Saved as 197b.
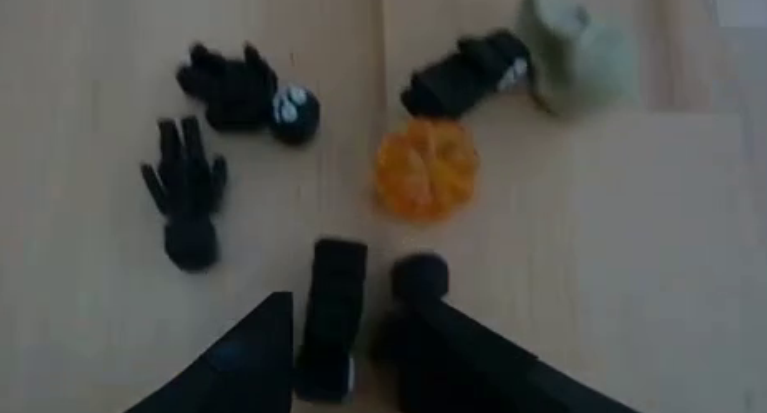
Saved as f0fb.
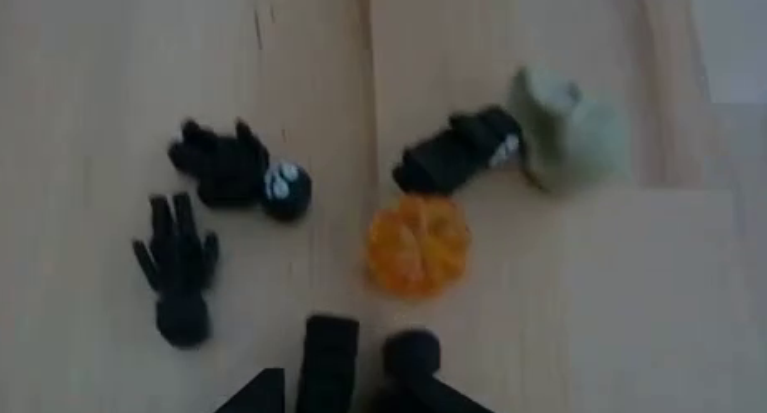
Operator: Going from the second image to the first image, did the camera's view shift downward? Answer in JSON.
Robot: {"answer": "yes"}
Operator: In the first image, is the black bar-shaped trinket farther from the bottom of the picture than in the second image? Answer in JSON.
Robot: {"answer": "yes"}
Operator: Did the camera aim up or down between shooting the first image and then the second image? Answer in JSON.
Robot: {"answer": "up"}
